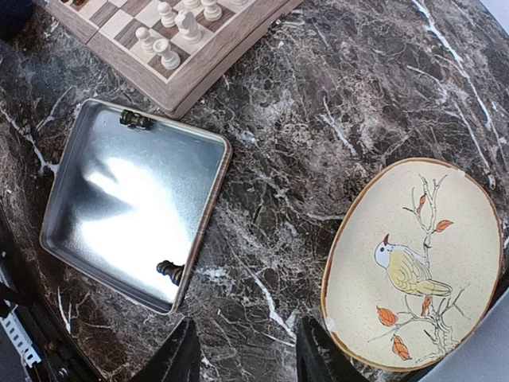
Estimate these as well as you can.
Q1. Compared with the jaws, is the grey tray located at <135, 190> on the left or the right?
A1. left

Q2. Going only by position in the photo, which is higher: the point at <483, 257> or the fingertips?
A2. the point at <483, 257>

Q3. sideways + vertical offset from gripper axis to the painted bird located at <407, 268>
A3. 14.5 centimeters to the right, then 6.7 centimeters down

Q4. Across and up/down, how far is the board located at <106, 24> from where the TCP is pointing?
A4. 15.3 centimeters to the left, then 15.1 centimeters up

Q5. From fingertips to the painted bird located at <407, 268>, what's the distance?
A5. roughly 18.8 centimeters

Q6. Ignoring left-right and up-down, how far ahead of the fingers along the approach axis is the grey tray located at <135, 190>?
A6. roughly 15.6 centimeters

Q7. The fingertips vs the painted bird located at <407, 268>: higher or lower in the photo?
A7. lower

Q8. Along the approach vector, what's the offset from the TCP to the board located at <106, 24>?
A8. roughly 22.2 centimeters

